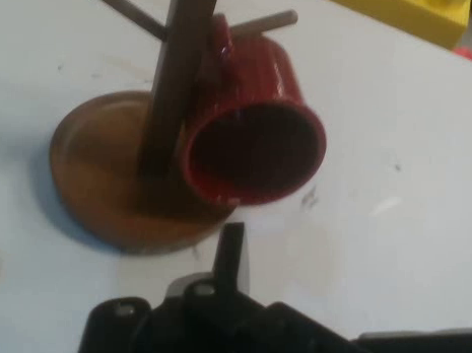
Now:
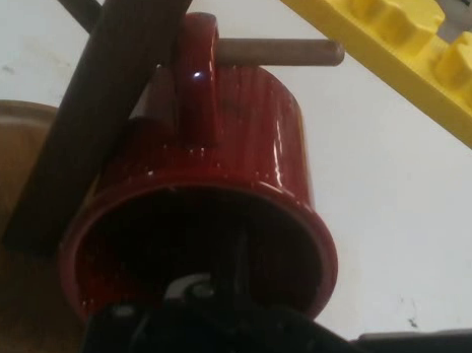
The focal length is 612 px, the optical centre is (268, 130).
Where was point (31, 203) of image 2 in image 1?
[150, 145]
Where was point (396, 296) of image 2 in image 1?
[384, 154]
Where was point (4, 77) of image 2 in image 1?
[95, 81]
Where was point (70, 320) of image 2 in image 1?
[189, 205]
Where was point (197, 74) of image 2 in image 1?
[224, 49]
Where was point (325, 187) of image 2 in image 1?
[321, 97]
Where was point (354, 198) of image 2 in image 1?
[343, 99]
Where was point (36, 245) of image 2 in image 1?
[157, 170]
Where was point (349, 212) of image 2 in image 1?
[342, 109]
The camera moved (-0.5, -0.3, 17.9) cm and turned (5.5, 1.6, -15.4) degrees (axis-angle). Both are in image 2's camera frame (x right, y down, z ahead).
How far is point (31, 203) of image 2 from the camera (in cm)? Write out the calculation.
Same point in image 1: (150, 145)
Lens distortion: small
Corrected for the turn = (150, 145) rotated by (-5.5, -1.6, 15.4) degrees = (124, 169)
Disparity in x = 124 - 31 = 93 px
Pixels from centre = 124 - 268 = -144 px
Depth = (focal length * move right - pixels from centre * move ahead) / disparity = (612 * (-0.5) - (-144) * 17.9) / 93 = (-306 - (-2577.6)) / 93 = 2271.6 / 93 = 24.4 cm
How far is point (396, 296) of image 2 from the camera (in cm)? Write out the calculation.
Same point in image 1: (384, 154)
Lens distortion: small
Corrected for the turn = (384, 154) rotated by (-5.5, -1.6, 15.4) degrees = (349, 240)
Disparity in y = 240 - 296 = -56 px
Pixels from centre = 240 - 130 = 110 px
Depth = (focal length * move down - pixels from centre * move ahead) / disparity = (612 * (-0.3) - 110 * 17.9) / (-56) = (-183.6 - 1969) / (-56) = -2152.6 / (-56) = 38.4 cm
